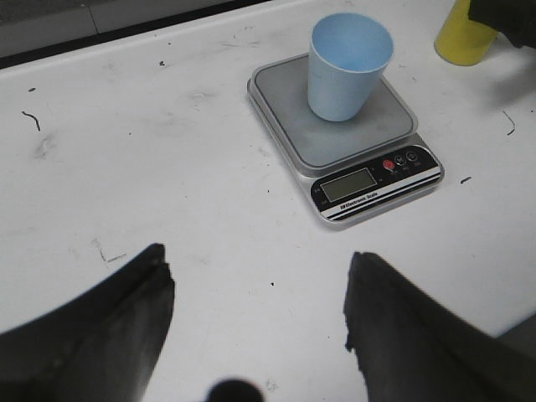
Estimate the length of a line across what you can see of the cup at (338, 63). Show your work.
Actual span ≈ 6.8 cm
Edge pixels: (310, 48), (375, 84)
Span in pixels = √((375 − 310)² + (84 − 48)²) = 74 px
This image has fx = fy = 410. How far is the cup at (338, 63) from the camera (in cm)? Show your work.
Distance = focal length × actual span / span in pixels = 410 × 6.8 / 74 = 37.7 cm
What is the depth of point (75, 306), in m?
0.081
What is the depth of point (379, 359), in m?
0.096
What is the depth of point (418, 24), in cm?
57.3
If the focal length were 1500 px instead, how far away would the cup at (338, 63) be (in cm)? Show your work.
Distance = focal length × actual span / span in pixels = 1500 × 6.8 / 74 = 137.8 cm
